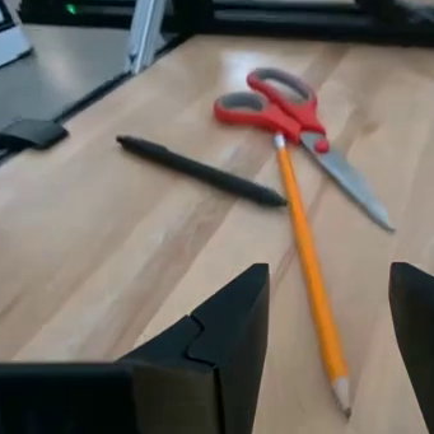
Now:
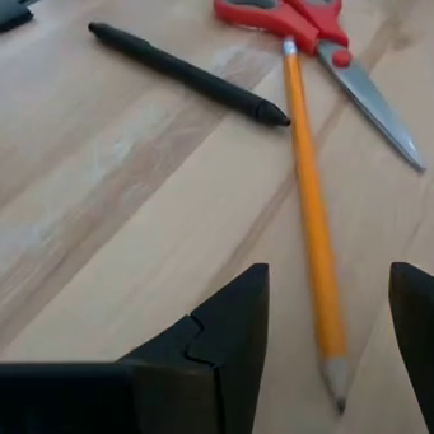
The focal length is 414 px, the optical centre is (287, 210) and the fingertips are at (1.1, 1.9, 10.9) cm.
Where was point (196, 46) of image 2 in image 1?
[204, 146]
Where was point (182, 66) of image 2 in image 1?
[195, 165]
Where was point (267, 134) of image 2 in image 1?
[270, 214]
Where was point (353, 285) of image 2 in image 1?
[348, 325]
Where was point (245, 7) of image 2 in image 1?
[240, 110]
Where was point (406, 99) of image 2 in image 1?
[376, 175]
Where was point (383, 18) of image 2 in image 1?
[352, 108]
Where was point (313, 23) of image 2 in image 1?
[296, 119]
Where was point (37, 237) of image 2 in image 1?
[102, 314]
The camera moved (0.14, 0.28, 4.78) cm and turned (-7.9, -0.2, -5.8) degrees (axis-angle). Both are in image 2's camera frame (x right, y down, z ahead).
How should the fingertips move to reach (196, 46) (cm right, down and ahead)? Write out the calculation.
In image 1: (204, 146)
Lens distortion: small
With the camera's turn undone = (204, 146) rotated by (7.9, 0.2, 5.8) degrees = (213, 78)
Disparity in y = 78 - 46 = 32 px
Pixels from centre = 78 - 210 = -132 px
Depth = (focal length * move down - pixels from centre * move ahead) / disparity = (414 * 0.28 - (-132) * 4.78) / 32 = (115.92 - (-630.96)) / 32 = 746.88 / 32 = 23.3 cm
Right of the camera = (x - centre x) * depth / focal length = (196 - 287) * 23.3 / 414 = -5.1 cm
Down from the camera = (y - centre y) * depth / focal length = (46 - 210) * 23.3 / 414 = -9.2 cm
From the fingertips = (right, down, depth) - fingertips = (-5.1, -9.2, 23.3) - (1.1, 1.9, 10.9) = (-6.2, -11.1, 12.4) cm
Between the fingers? no
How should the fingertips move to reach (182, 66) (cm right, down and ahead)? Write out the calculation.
In image 1: (195, 165)
Lens distortion: small
With the camera's turn undone = (195, 165) rotated by (7.9, 0.2, 5.8) degrees = (202, 97)
Disparity in y = 97 - 66 = 31 px
Pixels from centre = 97 - 210 = -113 px
Depth = (focal length * move down - pixels from centre * move ahead) / disparity = (414 * 0.28 - (-113) * 4.78) / 31 = (115.92 - (-540.14)) / 31 = 656.06 / 31 = 21.2 cm
Right of the camera = (x - centre x) * depth / focal length = (182 - 287) * 21.2 / 414 = -5.4 cm
Down from the camera = (y - centre y) * depth / focal length = (66 - 210) * 21.2 / 414 = -7.4 cm
From the fingertips = (right, down, depth) - fingertips = (-5.4, -7.4, 21.2) - (1.1, 1.9, 10.9) = (-6.5, -9.3, 10.3) cm
Between the fingers? no
